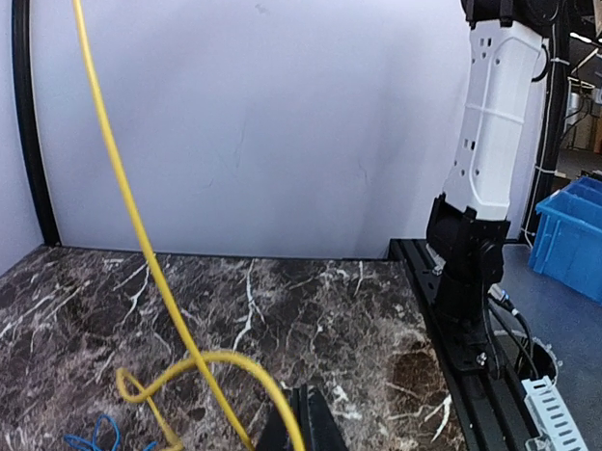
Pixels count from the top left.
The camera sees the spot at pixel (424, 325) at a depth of 37.3 centimetres.
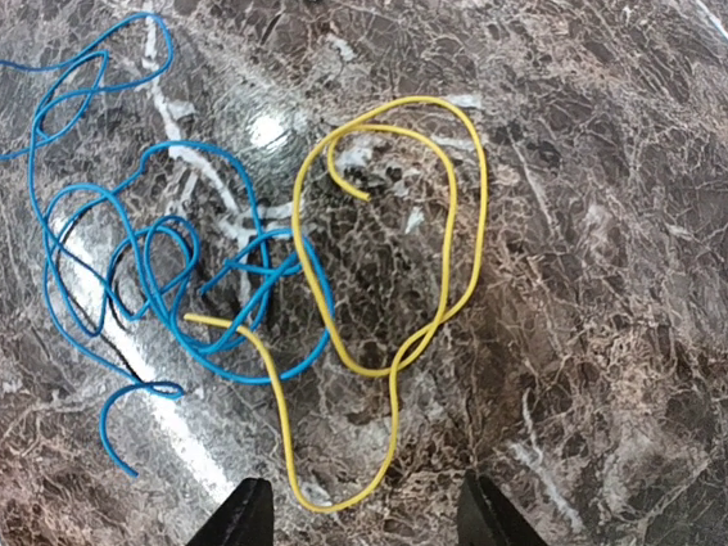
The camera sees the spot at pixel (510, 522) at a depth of 6.9 centimetres.
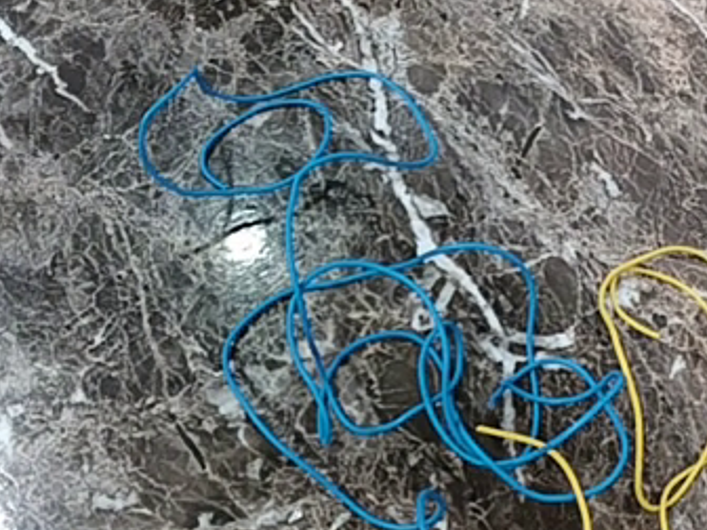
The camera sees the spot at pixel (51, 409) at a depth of 22.5 centimetres.
